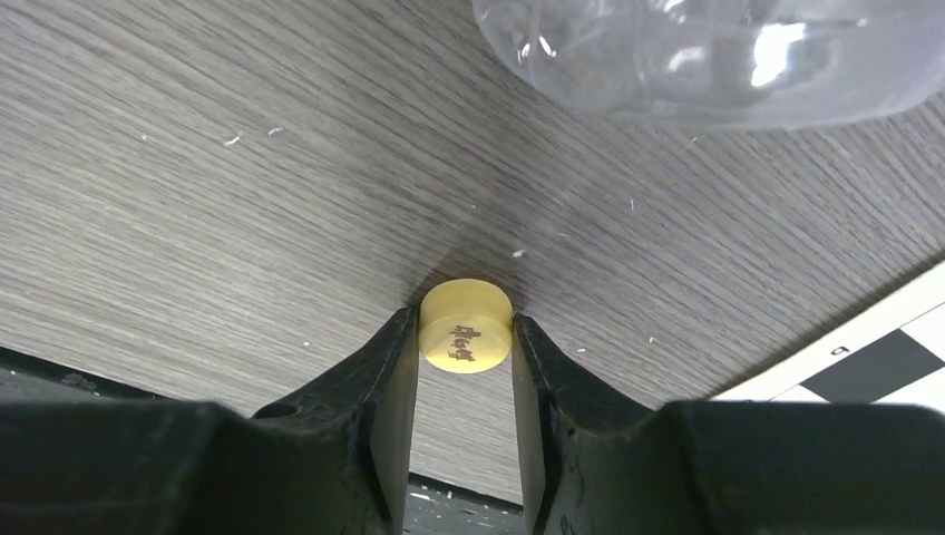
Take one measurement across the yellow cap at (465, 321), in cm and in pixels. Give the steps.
Actual size ≈ 2.9 cm
Opposite edges: (465, 279), (465, 372)
Size in the image = 372 - 279 = 93 px
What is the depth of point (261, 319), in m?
0.152
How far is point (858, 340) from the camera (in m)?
0.164
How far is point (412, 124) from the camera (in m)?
0.112
